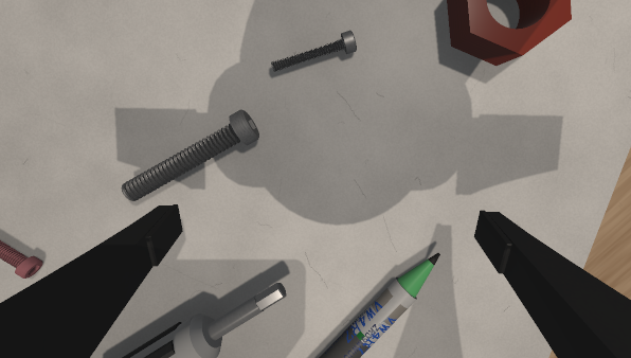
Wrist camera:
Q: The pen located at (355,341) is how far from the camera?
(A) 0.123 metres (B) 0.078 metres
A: (A) 0.123 metres
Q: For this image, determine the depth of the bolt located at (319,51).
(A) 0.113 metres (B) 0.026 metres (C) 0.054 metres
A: (A) 0.113 metres
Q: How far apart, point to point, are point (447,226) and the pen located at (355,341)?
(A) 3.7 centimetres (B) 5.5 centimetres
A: (B) 5.5 centimetres
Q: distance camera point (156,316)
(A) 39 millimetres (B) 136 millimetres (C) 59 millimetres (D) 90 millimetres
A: (B) 136 millimetres
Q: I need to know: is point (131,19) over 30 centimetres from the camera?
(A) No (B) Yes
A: (A) No
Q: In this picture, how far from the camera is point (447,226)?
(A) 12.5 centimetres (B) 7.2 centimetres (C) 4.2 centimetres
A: (A) 12.5 centimetres
